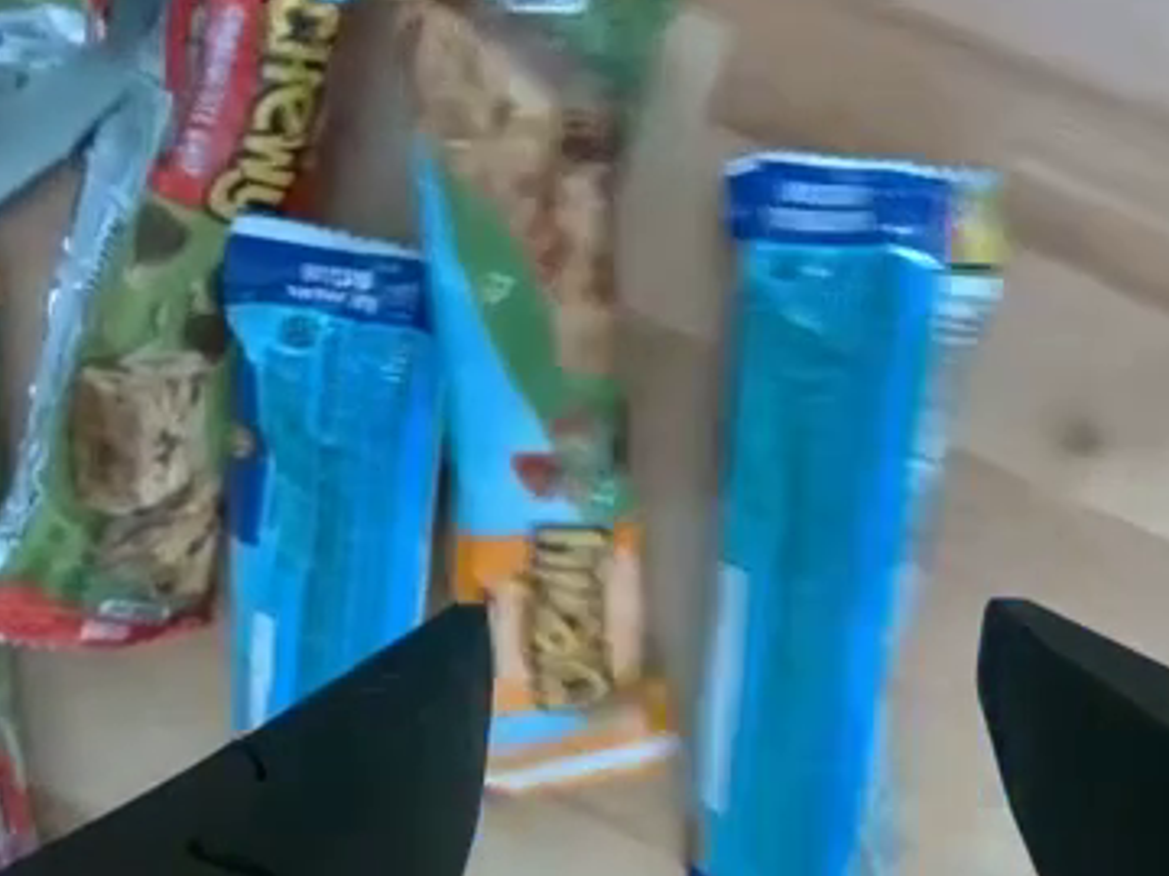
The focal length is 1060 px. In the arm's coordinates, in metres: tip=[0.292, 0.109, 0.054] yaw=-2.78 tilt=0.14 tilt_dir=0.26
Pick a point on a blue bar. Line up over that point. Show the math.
Blue bar: pixel (819, 549)
Where the gripper would land: (777, 496)
Gap right in the image: about 0.007 m
Gap up in the image: about -0.007 m
Image right, in the arm's axes = (cos(yaw), sin(yaw)) = (cos(-2.78), sin(-2.78)) = (-0.935, -0.354)
Image up, in the arm's axes = (-sin(yaw), cos(yaw)) = (0.354, -0.935)
Move = gap right * image right + gap up * image up = 0.007 * (-0.935, -0.354) + (-0.007) * (0.354, -0.935) = (-0.009, 0.004) m
Target = tip + move = (0.292, 0.109) + (-0.009, 0.004) = (0.283, 0.113) m
Distance to move = sqrt((-0.009)^2 + 0.004^2) = 0.010 m
Lined up to begin with (within 0.02 m)? 0.010 < 0.02, so yes
